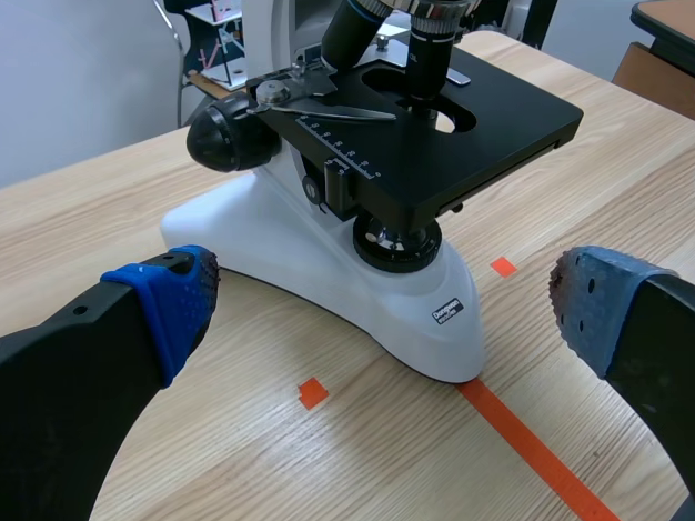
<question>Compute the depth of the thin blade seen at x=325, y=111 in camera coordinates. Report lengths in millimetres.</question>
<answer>228</answer>
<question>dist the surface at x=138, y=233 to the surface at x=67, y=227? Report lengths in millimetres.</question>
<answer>74</answer>
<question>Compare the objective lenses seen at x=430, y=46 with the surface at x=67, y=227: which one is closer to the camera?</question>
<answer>objective lenses seen at x=430, y=46</answer>
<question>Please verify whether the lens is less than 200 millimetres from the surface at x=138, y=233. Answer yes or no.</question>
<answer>no</answer>
